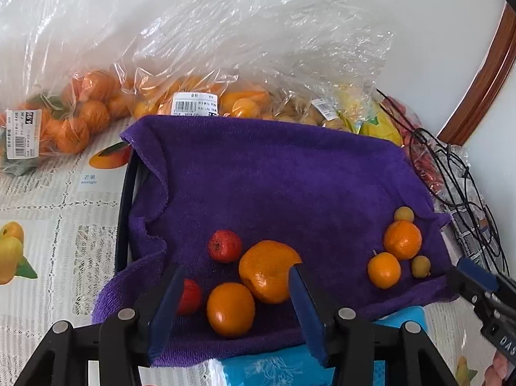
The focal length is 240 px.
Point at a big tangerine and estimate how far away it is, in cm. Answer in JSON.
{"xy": [269, 271], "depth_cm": 14.5}
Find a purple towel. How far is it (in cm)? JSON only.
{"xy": [279, 180], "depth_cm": 23.9}
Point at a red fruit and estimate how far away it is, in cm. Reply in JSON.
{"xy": [225, 246], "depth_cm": 16.6}
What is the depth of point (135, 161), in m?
0.19
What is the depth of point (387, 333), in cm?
6.5
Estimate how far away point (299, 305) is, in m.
0.09
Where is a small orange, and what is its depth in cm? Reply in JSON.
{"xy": [231, 309], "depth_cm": 13.4}
